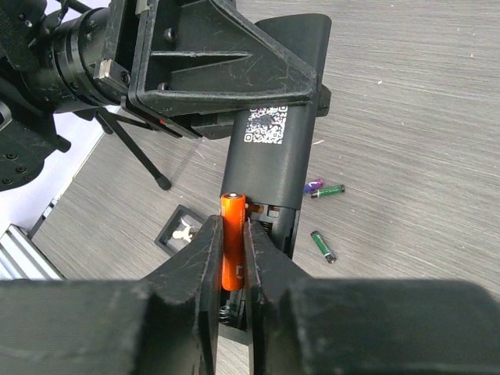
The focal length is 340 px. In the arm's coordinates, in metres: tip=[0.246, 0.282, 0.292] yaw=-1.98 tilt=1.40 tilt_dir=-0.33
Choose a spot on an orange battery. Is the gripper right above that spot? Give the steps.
Orange battery: pixel (232, 202)
Where the gripper would land: (233, 226)
Gap right in the picture ~ 0.007 m
Gap up in the picture ~ 0.003 m
Picture right, in the arm's axes = (cos(yaw), sin(yaw)) = (cos(-1.98), sin(-1.98)) = (-0.398, -0.917)
Picture up, in the arm's axes = (-sin(yaw), cos(yaw)) = (0.917, -0.398)
Move = gap right * picture right + gap up * picture up = 0.007 * (-0.398, -0.917) + 0.003 * (0.917, -0.398) = (0.000, -0.008) m
New position = tip + move = (0.246, 0.282) + (0.000, -0.008) = (0.246, 0.274) m
Distance to move = sqrt(0.000**2 + (-0.008)**2) = 0.008 m
Lined up (within 0.02 m)? 0.008 < 0.02, so yes
